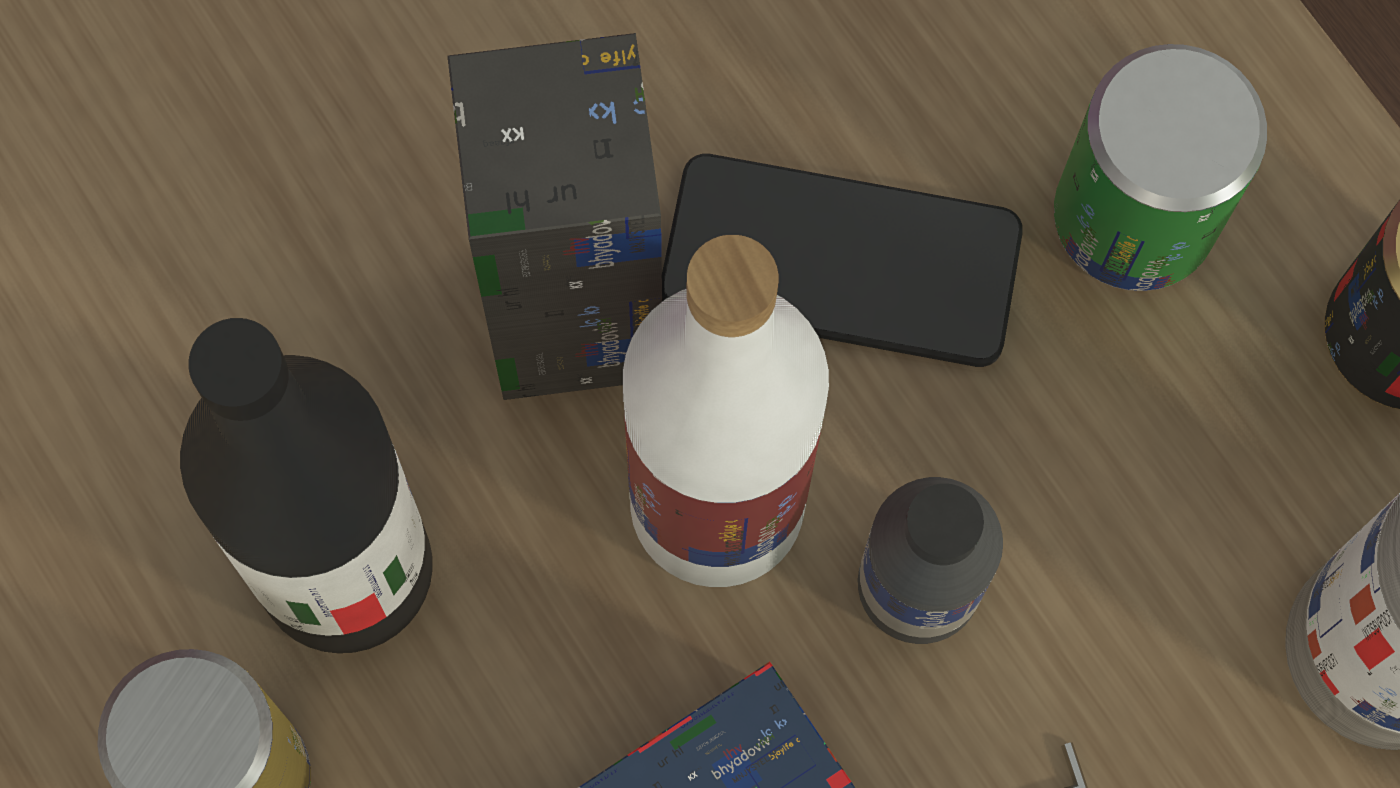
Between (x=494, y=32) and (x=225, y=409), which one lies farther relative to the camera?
(x=494, y=32)

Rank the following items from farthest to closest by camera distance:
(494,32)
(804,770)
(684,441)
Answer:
(494,32), (804,770), (684,441)

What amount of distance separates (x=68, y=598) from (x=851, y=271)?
36.9cm

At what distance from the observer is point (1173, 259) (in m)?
1.146

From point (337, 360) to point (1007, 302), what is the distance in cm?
29.7

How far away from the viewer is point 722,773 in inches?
42.21

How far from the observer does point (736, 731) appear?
1077 mm

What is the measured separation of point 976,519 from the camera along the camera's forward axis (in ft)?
3.415

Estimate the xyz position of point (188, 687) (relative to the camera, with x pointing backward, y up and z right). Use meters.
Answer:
(-1.011, -0.111, -0.194)

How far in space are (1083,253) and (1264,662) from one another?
194mm

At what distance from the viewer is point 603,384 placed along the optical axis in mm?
1168

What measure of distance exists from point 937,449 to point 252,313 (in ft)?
1.012

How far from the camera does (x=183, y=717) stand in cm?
100.8

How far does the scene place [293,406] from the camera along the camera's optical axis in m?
0.895

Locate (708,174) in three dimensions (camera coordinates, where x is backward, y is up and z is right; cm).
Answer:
(-119.4, 9.8, 0.4)

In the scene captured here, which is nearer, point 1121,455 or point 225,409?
point 225,409

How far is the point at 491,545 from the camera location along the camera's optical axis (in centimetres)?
115.3
